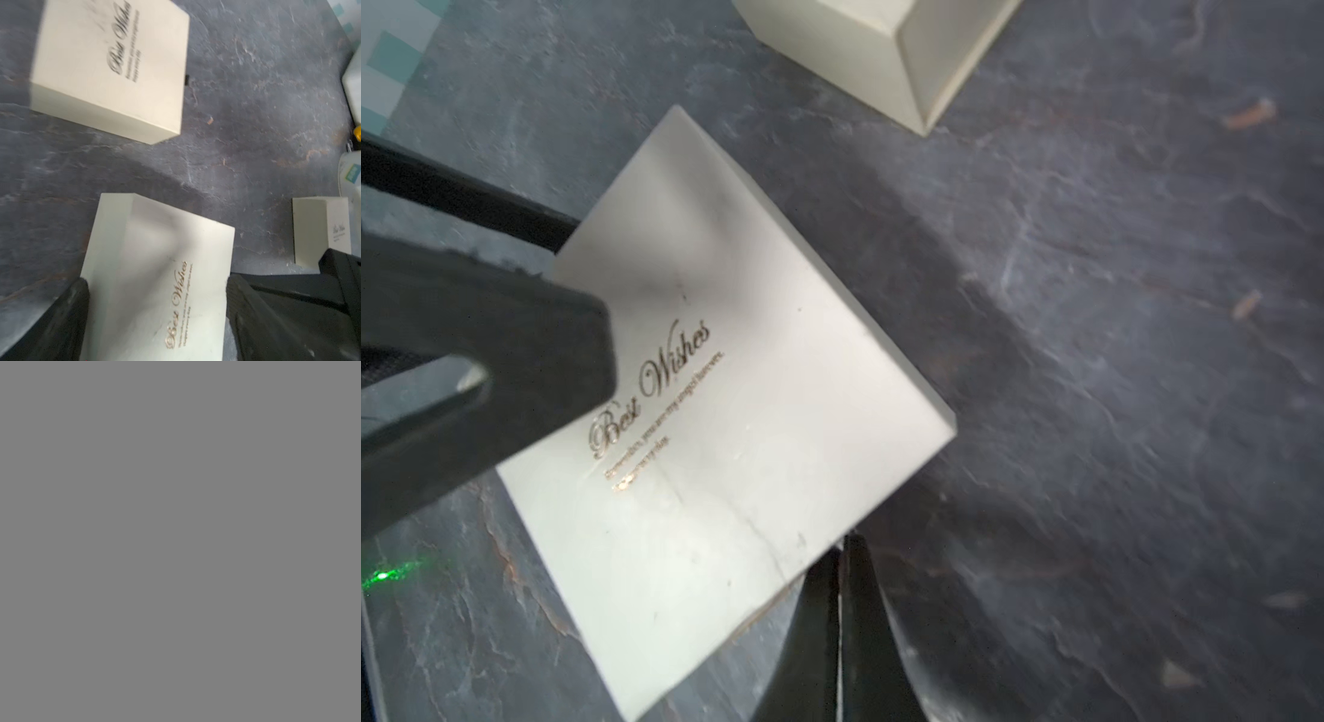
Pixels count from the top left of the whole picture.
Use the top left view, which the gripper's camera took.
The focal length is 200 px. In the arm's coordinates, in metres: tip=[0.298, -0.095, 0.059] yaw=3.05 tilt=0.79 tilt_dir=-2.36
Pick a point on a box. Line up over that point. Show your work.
Box: pixel (147, 250)
Spot straight below the gripper: (154, 287)
Offset right in the picture ≈ -0.005 m
Offset up in the picture ≈ 0.017 m
Picture right, in the arm's axes = (cos(yaw), sin(yaw)) = (cos(3.05), sin(3.05)) = (-0.996, 0.091)
Picture up, in the arm's axes = (-sin(yaw), cos(yaw)) = (-0.091, -0.996)
Move = offset right × picture right + offset up × picture up = -0.005 × (-0.996, 0.091) + 0.017 × (-0.091, -0.996) = (0.003, -0.017) m
Target = tip + move = (0.298, -0.095) + (0.003, -0.017) = (0.301, -0.112) m
Distance to move = √(0.003² + (-0.017)²) = 0.017 m
Lined up before moving (within 0.02 m)? 0.017 < 0.02, so yes
